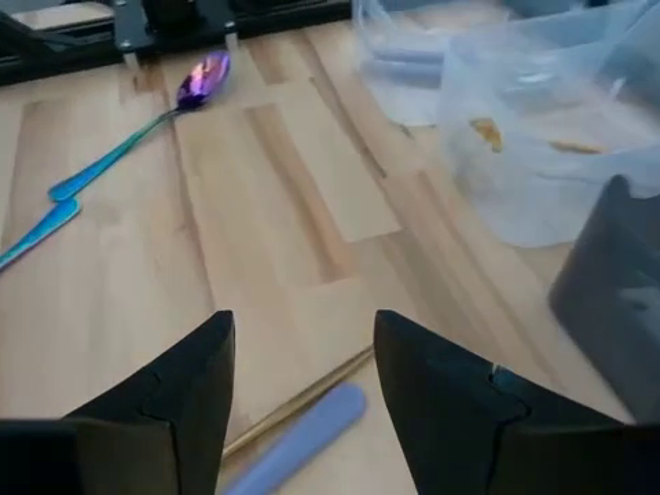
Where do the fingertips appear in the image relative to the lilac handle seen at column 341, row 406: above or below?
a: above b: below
a

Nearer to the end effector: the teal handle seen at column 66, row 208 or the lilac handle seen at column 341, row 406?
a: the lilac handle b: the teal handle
a

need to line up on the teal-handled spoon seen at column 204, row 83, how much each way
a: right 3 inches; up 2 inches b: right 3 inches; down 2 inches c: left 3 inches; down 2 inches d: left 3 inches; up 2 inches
d

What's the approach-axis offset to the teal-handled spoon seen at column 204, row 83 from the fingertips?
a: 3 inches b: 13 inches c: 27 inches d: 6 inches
b

